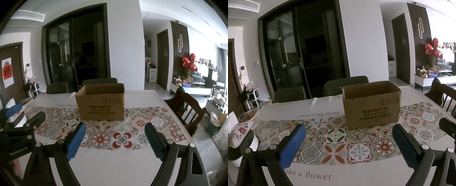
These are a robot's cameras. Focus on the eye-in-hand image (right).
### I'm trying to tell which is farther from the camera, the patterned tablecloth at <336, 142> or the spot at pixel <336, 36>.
the spot at pixel <336, 36>

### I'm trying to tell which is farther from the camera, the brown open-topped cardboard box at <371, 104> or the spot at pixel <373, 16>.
the spot at pixel <373, 16>

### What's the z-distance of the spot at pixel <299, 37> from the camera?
approximately 145.8 cm

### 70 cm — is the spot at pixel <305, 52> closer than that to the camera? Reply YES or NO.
NO

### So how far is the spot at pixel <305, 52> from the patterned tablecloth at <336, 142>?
approximately 156.7 cm

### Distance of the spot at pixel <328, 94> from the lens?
approximately 84.0 cm

